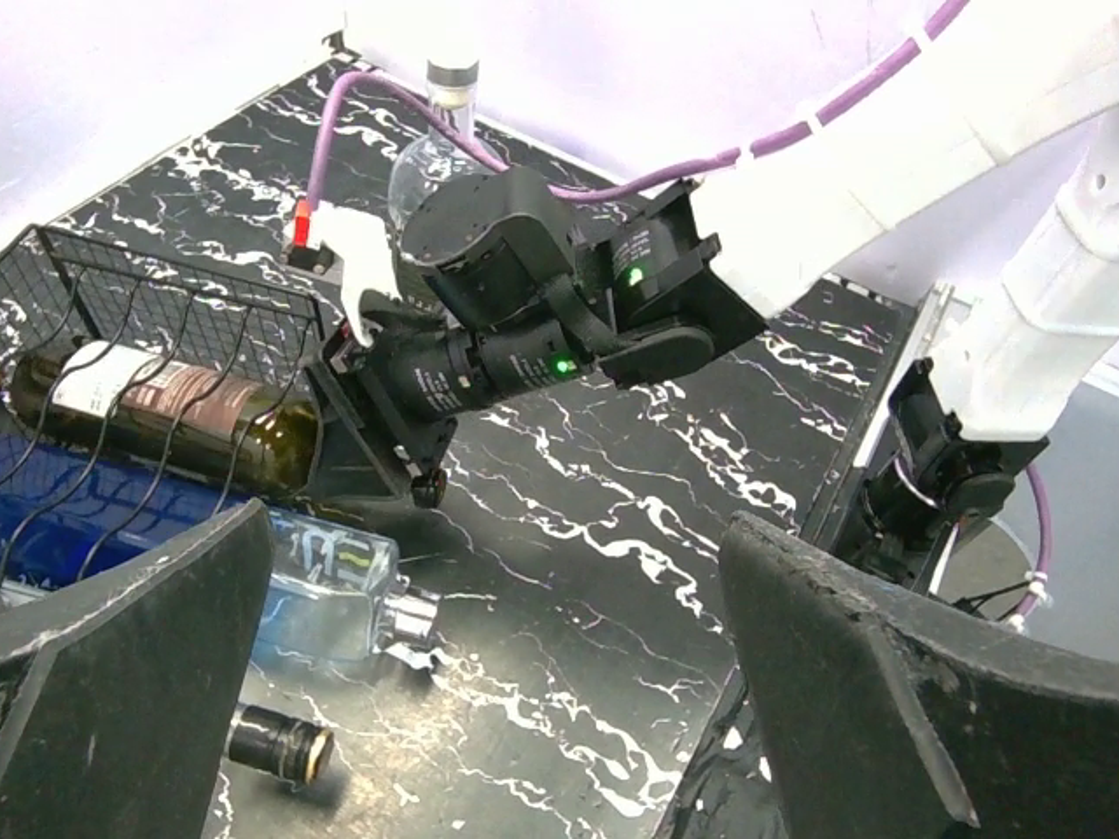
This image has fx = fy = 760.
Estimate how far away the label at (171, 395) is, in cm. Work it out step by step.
Real size ≈ 12.1 cm
Edge pixels: (64, 371), (240, 411)
Size in the image = √((240 - 64)² + (411 - 371)²) = 180 px
Distance = focal length × real size / size in the image = 760 × 12.1 / 180 = 51.1 cm
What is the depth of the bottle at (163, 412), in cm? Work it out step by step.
Real size ≈ 6.6 cm
Edge pixels: (151, 460), (177, 362)
Size in the image = √((177 - 151)² + (460 - 362)²) = 101 px
Distance = focal length × real size / size in the image = 760 × 6.6 / 101 = 49.7 cm
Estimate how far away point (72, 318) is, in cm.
63.3
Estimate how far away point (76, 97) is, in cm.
69.2
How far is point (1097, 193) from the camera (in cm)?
34.5
